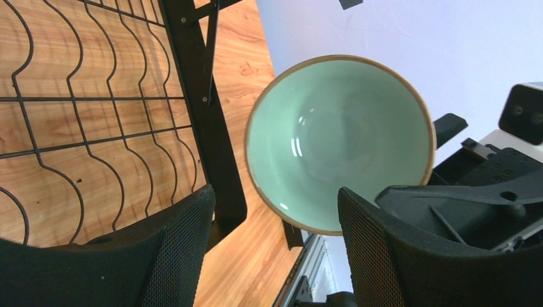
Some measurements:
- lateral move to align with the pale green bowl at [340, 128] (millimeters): 45 right
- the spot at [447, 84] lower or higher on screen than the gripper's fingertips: higher
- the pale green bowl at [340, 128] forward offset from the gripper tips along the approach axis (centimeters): 6.1
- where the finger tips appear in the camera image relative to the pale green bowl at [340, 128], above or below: below
